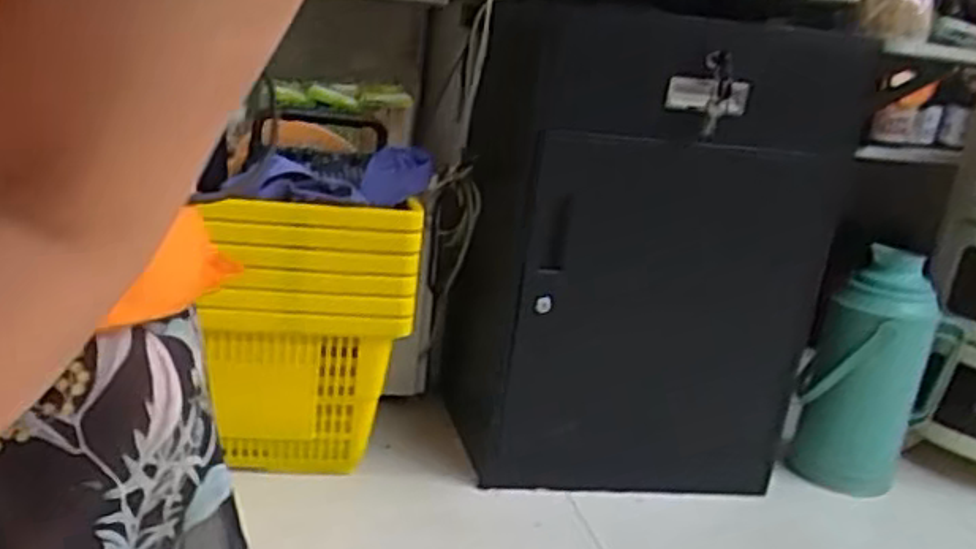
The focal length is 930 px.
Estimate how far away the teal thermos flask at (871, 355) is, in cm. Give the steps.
Endpoints: (922, 255), (836, 493)
Actual size ≈ 37.1 cm
Size in pixels = √((922 − 836)² + (493 − 255)²) = 253 px
Depth = focal length × actual size / size in pixels = 930 × 37.1 / 253 = 136.4 cm
